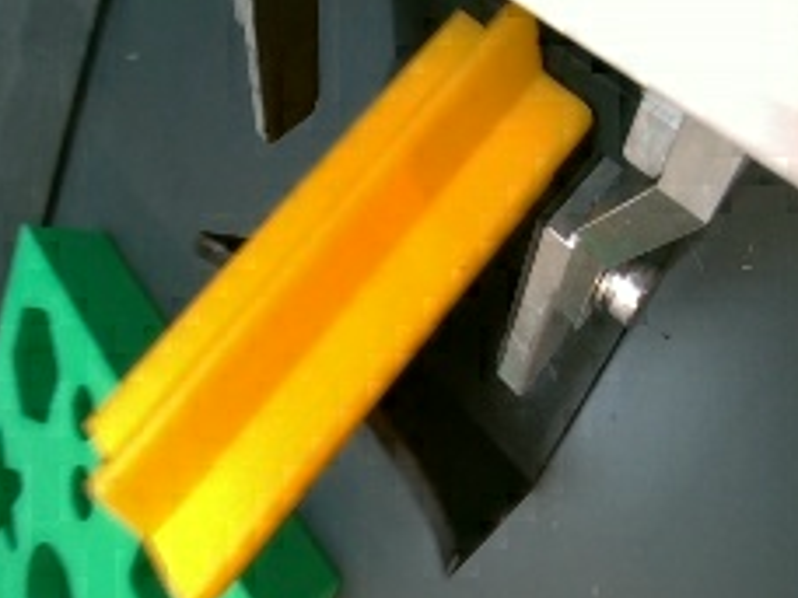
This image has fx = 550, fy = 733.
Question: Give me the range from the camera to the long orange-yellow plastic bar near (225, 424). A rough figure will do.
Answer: Roughly 14 centimetres

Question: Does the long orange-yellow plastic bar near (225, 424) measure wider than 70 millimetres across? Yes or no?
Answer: No

